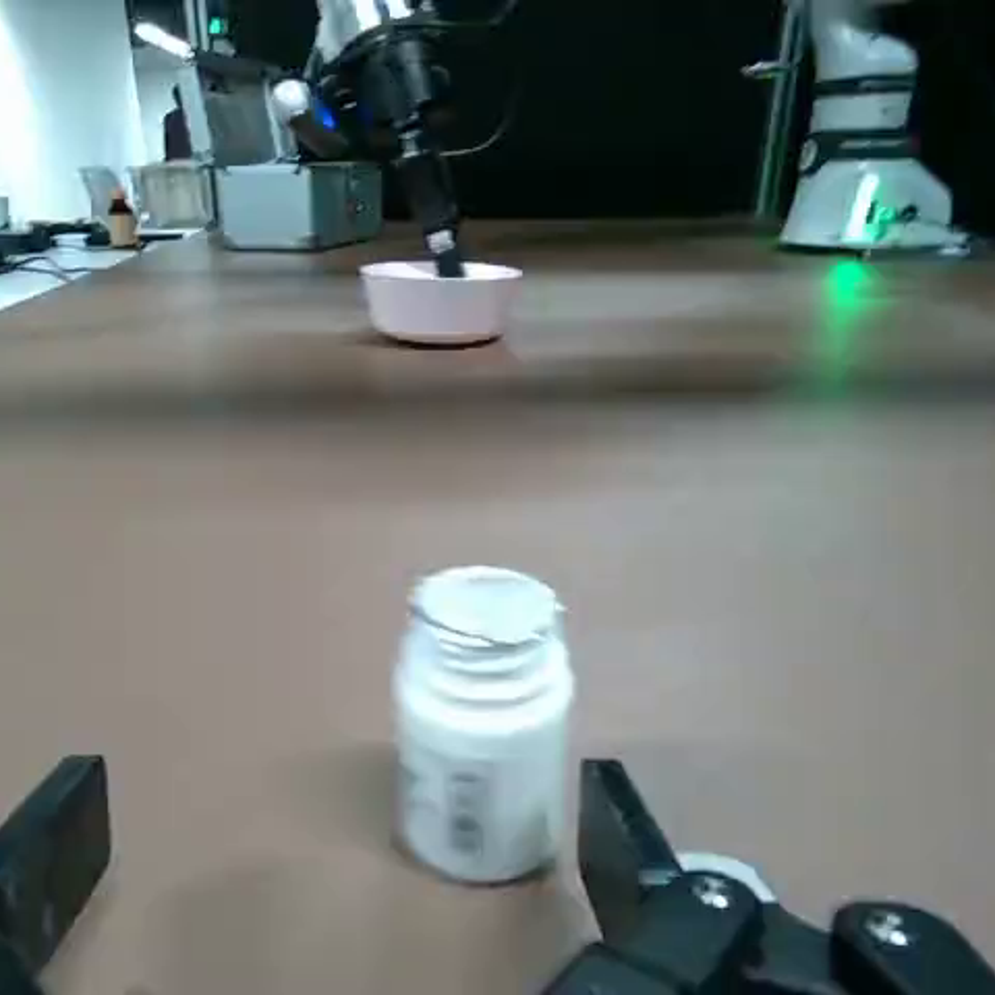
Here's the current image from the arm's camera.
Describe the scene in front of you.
I'm looking across a brown tabletop with a small white bottle close to my open gripper. Farther back, a dark robot tool reaches into a pale pink bowl, and a white robot base with a green glow stands on the right. A silvery case and some cluttered equipment are on the left, with a black backdrop behind the table.

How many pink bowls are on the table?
Just one

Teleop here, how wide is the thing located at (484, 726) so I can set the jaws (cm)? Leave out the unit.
3.4

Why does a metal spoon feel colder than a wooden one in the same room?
Metal conducts heat away from your hand faster than wood does.

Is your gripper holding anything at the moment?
No, my gripper is open and isn't holding anything.

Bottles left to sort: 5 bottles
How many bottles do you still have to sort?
5 bottles

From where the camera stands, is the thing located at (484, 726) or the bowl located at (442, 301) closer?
thing located at (484, 726)

